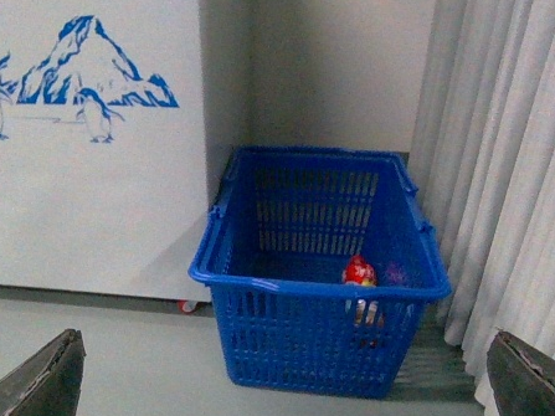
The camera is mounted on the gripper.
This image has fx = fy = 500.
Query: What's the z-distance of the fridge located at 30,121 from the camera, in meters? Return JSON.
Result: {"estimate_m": 0.724}
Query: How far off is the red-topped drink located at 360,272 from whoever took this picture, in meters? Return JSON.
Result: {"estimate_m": 0.917}
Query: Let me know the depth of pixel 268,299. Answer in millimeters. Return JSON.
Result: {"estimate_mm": 677}
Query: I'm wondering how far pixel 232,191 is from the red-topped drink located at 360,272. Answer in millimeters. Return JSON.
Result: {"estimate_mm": 284}
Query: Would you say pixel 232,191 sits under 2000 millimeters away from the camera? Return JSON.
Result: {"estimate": true}
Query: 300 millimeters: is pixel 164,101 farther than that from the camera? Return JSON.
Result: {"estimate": true}
